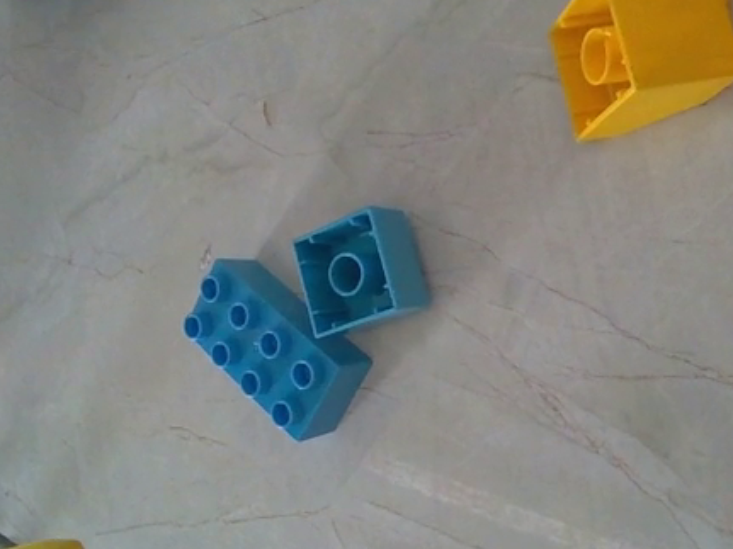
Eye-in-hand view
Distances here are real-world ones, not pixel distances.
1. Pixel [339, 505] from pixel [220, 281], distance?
Close to 0.088 m.
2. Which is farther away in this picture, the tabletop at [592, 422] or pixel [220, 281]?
Pixel [220, 281] lies farther out.
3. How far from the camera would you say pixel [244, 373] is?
The camera is 0.223 m from pixel [244, 373].
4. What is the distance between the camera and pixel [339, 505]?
It's 0.230 m away.
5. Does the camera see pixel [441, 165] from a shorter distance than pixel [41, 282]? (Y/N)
Y.
